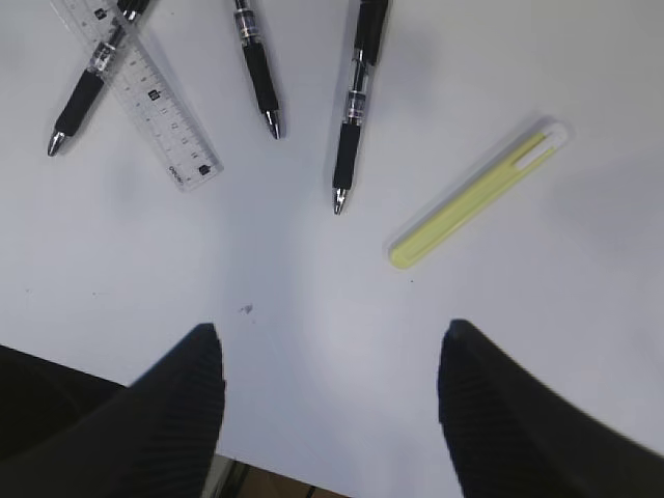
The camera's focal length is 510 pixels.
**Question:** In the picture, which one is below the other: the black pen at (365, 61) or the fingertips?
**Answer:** the fingertips

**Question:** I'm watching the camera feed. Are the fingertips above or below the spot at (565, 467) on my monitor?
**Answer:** above

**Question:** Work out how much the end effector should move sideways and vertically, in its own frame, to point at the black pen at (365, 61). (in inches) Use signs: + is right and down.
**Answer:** (1.0, -1.6)

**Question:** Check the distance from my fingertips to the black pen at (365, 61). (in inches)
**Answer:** 8.4

